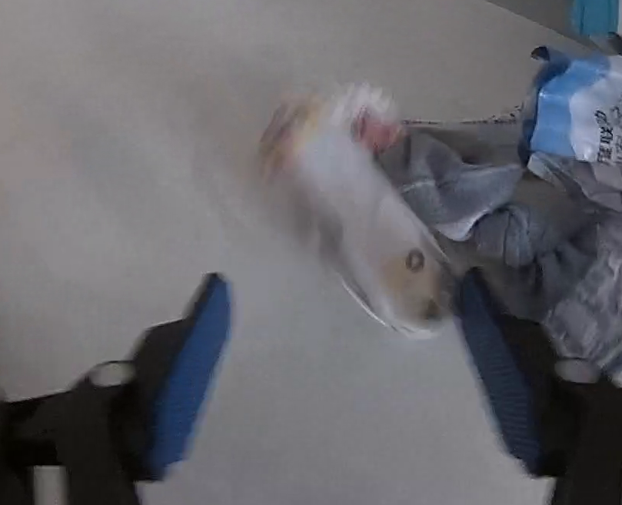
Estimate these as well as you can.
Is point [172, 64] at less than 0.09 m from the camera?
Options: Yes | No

No

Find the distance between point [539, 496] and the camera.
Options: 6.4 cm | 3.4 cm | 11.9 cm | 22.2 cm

11.9 cm

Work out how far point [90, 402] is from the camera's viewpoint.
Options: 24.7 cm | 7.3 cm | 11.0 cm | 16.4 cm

7.3 cm

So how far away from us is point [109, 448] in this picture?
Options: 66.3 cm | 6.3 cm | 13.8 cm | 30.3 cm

6.3 cm

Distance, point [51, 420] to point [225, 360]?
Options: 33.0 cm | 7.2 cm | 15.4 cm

7.2 cm

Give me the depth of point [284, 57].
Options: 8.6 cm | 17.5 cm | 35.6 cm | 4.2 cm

17.5 cm

